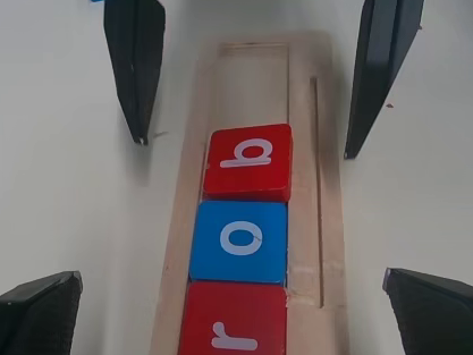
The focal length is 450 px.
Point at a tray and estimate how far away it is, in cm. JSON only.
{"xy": [323, 344], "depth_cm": 12.0}
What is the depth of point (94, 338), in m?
0.135
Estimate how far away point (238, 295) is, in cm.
12.4
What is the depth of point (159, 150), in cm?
16.8
